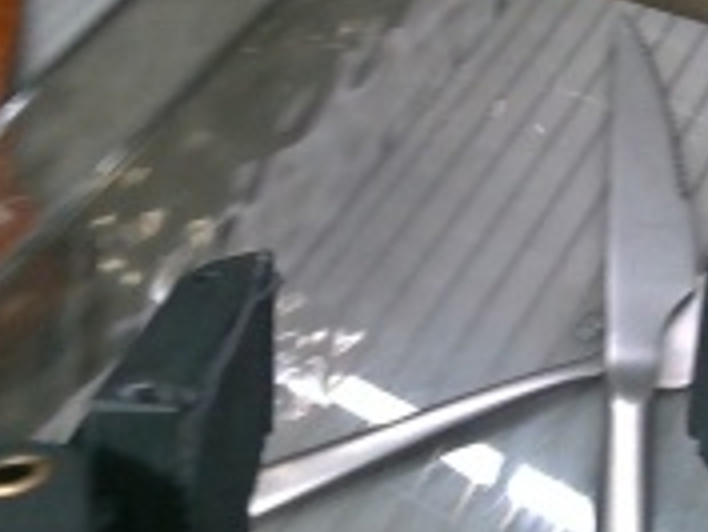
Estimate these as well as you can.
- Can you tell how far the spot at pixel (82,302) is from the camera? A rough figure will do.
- Roughly 16 centimetres from the viewpoint.
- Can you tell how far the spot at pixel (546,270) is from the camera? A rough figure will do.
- Roughly 22 centimetres from the viewpoint.
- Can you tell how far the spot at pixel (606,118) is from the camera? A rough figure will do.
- Roughly 24 centimetres from the viewpoint.
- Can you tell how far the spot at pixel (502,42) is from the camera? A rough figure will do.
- Roughly 26 centimetres from the viewpoint.
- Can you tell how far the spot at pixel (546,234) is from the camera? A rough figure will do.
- Roughly 22 centimetres from the viewpoint.
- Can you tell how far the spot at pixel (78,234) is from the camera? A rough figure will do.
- Roughly 16 centimetres from the viewpoint.
